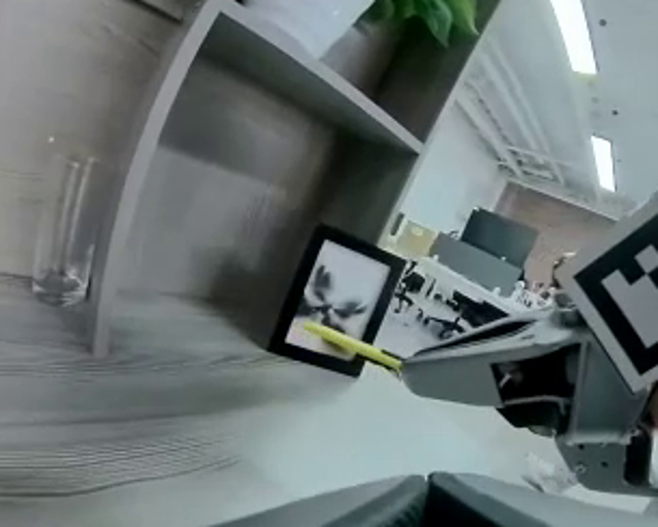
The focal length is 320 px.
Query: What distance is there between the surface at [609, 80] and the surface at [503, 353]? Answer in a sentence.
Result: The surface at [609, 80] and the surface at [503, 353] are 128.6 inches apart.
Query: checking depth order, the surface at [618, 271] or the surface at [622, 55] nearer the camera? Answer in a sentence.
Result: In the comparison between the surface at [618, 271] and the surface at [622, 55], the closer to the camera is the surface at [618, 271].
Query: I'm trying to tell which is farther from the camera, the surface at [503, 353] or the surface at [561, 42]. Answer in a sentence.
Result: For the surface at [503, 353] versus the surface at [561, 42], the deeper object is the surface at [561, 42].
Query: Determine whether the surface at [609, 80] is positioned at a distance of less than 40 inches from the camera. Return a boolean.
Result: false
Query: Camera-to-surface at [581, 327] range? Answer in a sentence.
Result: From the viewpoint of this photo, the surface at [581, 327] is 4.4 inches away.
